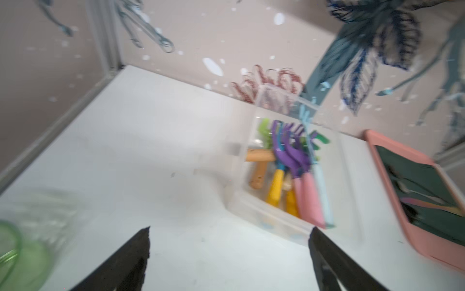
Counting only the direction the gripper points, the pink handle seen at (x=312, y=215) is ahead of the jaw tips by 11.9 cm.
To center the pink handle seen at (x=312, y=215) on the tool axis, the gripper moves 13.1 cm right and 12.5 cm down.
